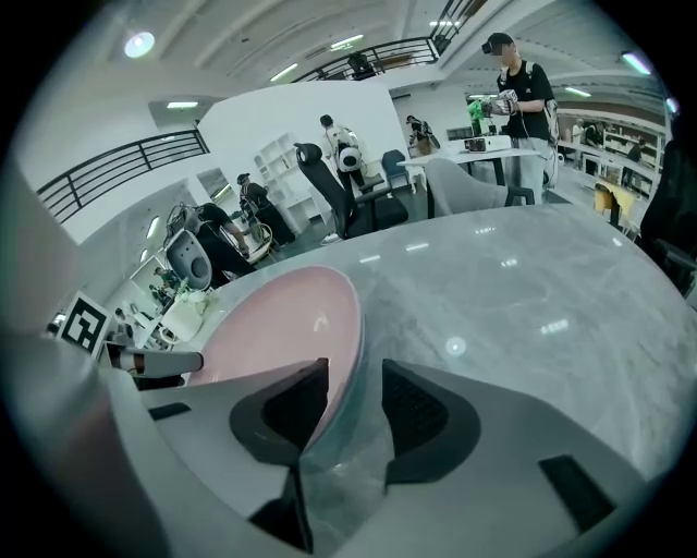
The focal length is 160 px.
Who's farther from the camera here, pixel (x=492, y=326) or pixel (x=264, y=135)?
pixel (x=264, y=135)
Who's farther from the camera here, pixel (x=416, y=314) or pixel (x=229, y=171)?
pixel (x=229, y=171)
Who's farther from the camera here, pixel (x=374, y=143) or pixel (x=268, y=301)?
pixel (x=374, y=143)
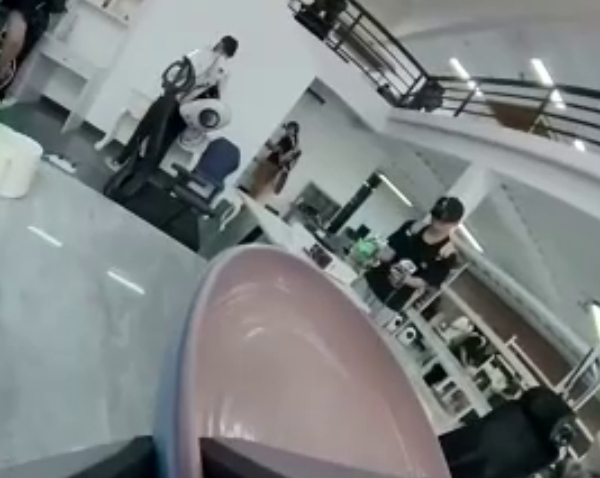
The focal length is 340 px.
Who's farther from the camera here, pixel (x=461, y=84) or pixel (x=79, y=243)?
pixel (x=461, y=84)
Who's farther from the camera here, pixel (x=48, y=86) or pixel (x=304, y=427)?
pixel (x=48, y=86)
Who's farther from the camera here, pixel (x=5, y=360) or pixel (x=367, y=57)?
pixel (x=367, y=57)
